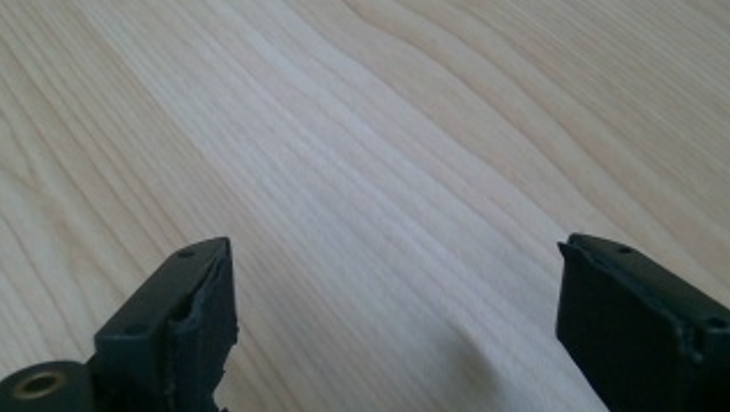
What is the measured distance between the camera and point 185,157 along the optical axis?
0.134 meters

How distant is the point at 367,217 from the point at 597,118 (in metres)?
0.084

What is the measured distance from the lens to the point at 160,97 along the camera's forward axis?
0.141m

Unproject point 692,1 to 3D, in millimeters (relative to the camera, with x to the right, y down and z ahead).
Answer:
(124, -77, 195)

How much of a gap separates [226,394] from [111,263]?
0.139ft

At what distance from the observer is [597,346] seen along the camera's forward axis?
0.084 metres

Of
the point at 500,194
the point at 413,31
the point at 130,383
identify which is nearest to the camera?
the point at 130,383

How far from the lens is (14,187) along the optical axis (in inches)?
4.86

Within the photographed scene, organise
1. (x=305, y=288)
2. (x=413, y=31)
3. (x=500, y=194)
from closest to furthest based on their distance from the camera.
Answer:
1. (x=305, y=288)
2. (x=500, y=194)
3. (x=413, y=31)

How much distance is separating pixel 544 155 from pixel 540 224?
23mm

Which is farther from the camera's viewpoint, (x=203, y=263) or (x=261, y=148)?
(x=261, y=148)

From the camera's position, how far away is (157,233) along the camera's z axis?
0.405 ft

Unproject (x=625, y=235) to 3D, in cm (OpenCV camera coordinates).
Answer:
(7.4, 0.9, 14.3)

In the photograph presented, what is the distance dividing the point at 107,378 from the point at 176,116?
0.303 ft

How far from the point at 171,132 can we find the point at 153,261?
0.123ft

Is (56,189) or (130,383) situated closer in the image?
(130,383)

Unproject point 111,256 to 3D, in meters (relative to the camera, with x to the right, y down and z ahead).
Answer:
(-0.061, 0.012, 0.119)

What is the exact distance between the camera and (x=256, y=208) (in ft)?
0.428

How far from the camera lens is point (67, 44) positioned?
0.476 ft

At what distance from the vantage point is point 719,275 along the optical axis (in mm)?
142

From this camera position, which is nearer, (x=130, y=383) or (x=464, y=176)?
(x=130, y=383)

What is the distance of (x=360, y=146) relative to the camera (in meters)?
0.144

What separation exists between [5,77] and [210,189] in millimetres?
67
